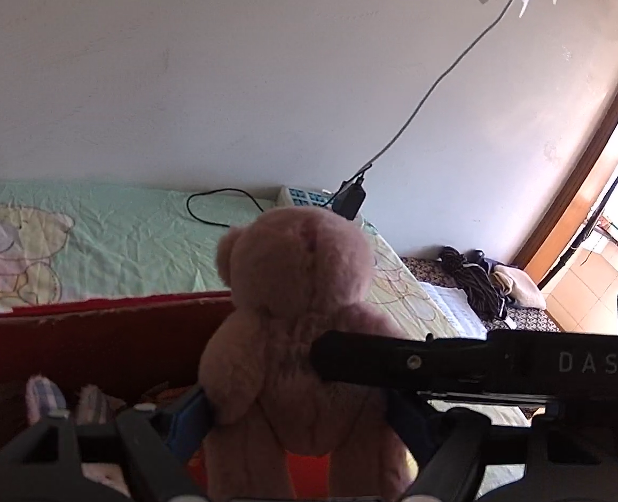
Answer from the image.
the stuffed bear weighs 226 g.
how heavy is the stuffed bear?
the stuffed bear weighs 226 g.

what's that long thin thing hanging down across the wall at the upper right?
a power cable

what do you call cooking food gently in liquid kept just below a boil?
simmering

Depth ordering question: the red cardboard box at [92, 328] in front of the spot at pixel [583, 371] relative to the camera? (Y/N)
N.

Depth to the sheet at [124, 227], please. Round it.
Approximately 53 cm.

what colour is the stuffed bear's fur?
dusty pink

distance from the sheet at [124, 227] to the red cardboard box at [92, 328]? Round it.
Approximately 32 cm.

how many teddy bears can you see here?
there's just one teddy bear.

